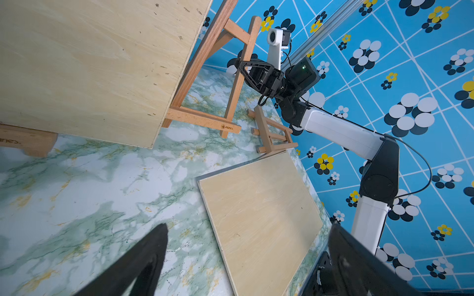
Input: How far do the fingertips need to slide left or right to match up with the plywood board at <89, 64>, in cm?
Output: Left by 18.8 cm
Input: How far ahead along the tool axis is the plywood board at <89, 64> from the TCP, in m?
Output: Approximately 0.155 m
